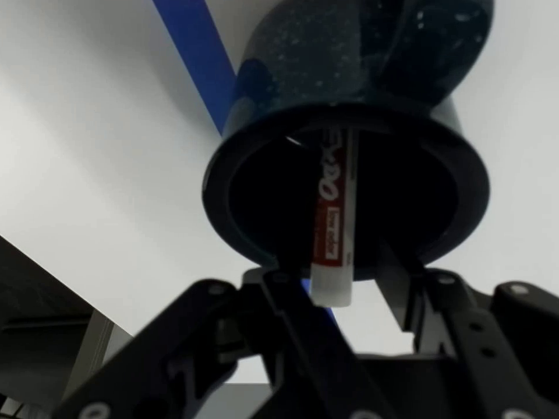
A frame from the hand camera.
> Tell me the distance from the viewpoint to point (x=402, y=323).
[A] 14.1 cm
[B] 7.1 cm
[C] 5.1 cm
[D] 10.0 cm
A
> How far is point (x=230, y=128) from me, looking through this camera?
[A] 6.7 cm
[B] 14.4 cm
B
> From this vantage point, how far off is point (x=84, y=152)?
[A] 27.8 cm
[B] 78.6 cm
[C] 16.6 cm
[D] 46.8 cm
A
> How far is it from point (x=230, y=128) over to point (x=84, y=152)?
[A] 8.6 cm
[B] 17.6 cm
B
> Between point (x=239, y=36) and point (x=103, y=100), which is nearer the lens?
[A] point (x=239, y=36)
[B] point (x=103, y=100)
A
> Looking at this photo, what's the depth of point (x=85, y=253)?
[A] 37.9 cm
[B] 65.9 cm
A
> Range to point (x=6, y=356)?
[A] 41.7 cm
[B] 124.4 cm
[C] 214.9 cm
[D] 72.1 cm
C
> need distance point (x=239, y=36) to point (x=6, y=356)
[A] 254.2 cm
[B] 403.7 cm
A
